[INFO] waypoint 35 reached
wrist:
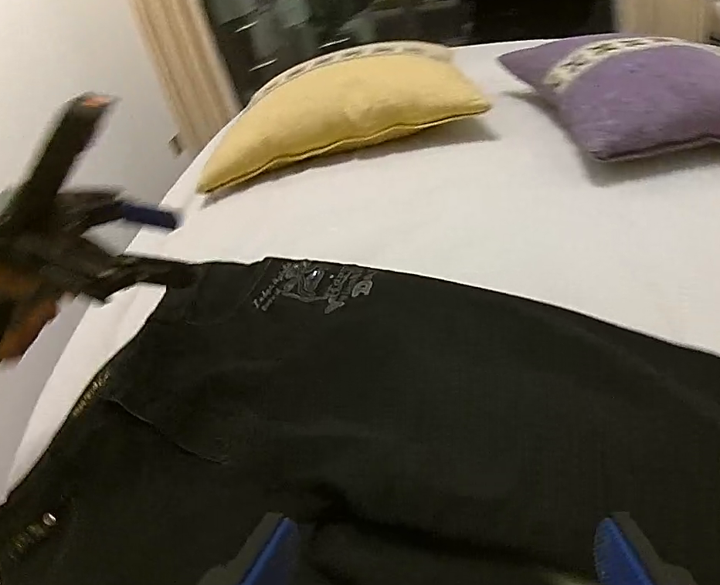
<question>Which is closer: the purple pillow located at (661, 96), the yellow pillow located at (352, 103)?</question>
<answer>The purple pillow sits closer.</answer>
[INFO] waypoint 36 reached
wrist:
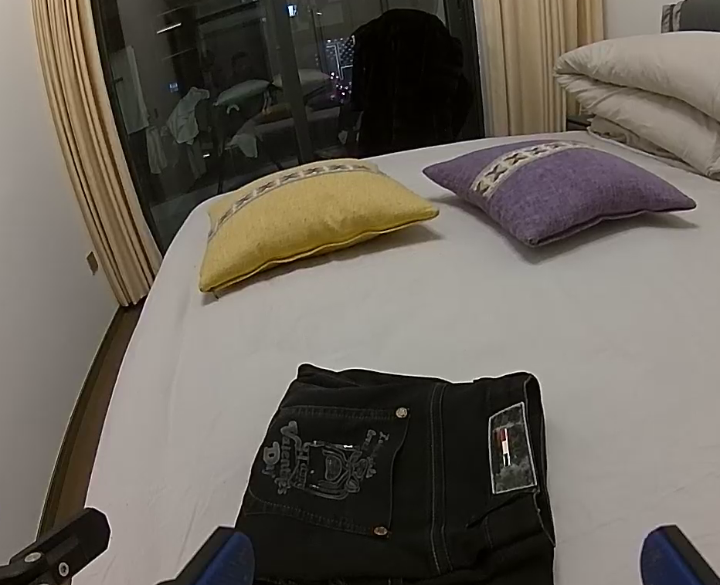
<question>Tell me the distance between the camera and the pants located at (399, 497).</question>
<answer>It's roughly 0.391 m from the lens.</answer>
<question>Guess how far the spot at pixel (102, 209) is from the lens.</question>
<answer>It's roughly 2.346 m from the lens.</answer>
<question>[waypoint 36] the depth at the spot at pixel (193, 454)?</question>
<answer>I'd estimate 0.510 m.</answer>
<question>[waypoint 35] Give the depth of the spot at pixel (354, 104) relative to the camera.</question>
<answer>It's 0.667 m away.</answer>
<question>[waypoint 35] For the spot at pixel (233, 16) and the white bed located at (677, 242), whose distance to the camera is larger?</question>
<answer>That would be the spot at pixel (233, 16).</answer>
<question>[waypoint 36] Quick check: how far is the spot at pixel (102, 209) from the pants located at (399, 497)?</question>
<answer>~2.537 m</answer>
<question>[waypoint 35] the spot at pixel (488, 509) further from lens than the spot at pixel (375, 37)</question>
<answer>No</answer>
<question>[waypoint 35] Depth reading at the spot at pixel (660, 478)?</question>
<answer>Depth: 0.211 m.</answer>
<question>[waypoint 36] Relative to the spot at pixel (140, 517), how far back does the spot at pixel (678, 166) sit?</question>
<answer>0.783 m.</answer>
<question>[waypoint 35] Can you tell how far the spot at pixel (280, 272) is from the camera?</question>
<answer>Roughly 0.451 m from the viewpoint.</answer>
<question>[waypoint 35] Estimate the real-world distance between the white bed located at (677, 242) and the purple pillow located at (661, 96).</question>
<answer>Estimated: 0.232 m.</answer>
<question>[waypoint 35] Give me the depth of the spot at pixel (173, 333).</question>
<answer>Depth: 0.431 m.</answer>
